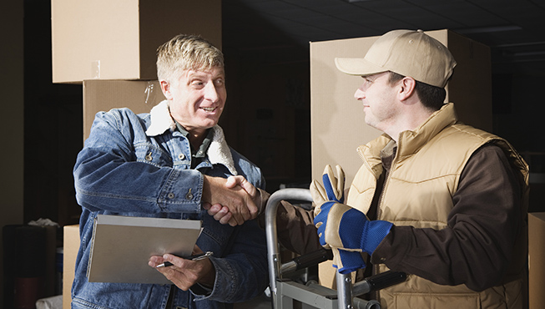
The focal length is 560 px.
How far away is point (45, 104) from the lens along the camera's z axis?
22.7 ft

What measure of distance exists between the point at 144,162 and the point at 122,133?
0.34 feet

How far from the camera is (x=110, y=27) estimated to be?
2023mm

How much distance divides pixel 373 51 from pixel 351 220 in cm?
50

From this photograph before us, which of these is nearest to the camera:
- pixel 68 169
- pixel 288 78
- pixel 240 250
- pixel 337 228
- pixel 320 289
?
pixel 337 228

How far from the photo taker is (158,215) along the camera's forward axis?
5.00 ft

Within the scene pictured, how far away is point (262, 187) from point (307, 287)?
474 millimetres

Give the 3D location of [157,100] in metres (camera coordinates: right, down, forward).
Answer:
(-0.42, -0.19, 2.04)

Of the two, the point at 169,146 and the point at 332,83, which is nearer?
the point at 169,146

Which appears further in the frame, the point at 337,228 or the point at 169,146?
the point at 169,146

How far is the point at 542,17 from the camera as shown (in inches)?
251

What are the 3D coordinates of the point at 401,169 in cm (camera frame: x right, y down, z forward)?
(32, 4, 138)

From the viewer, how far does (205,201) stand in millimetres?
1470

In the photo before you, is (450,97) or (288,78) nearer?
(450,97)

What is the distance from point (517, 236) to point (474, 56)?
88cm

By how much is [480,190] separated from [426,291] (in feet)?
0.96

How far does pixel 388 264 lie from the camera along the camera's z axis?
1178 mm

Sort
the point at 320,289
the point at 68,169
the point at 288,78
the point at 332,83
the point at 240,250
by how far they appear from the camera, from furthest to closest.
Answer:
the point at 288,78, the point at 68,169, the point at 332,83, the point at 240,250, the point at 320,289

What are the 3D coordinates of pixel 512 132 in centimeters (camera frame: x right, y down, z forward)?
(475, -44, 1108)

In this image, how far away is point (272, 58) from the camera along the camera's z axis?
899 cm

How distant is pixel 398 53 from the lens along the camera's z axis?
1.39m

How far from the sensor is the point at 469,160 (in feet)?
4.13

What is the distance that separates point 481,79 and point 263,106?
7295 millimetres
